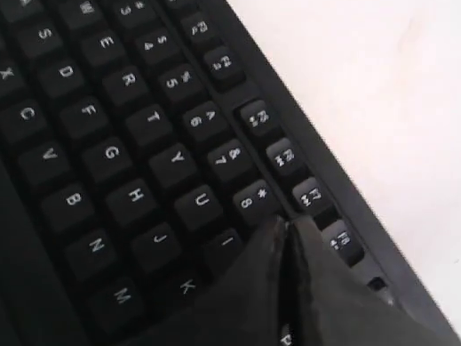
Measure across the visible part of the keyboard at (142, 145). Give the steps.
True size ≈ 10.6 cm
Opposite edges: (24, 204), (277, 79)
Apparent size = √((277 - 24)² + (204 - 79)²) = 282 px
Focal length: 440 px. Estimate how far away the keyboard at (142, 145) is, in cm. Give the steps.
Distance from the camera = focal length · true size / apparent size = 440 · 10.6 / 282 = 16.5 cm
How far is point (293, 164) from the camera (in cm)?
17.2
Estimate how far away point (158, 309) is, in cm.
14.9
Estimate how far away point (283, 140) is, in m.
0.174
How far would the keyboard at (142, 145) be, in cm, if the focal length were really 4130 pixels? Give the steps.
Distance from the camera = focal length · true size / apparent size = 4130 · 10.6 / 282 = 155.2 cm
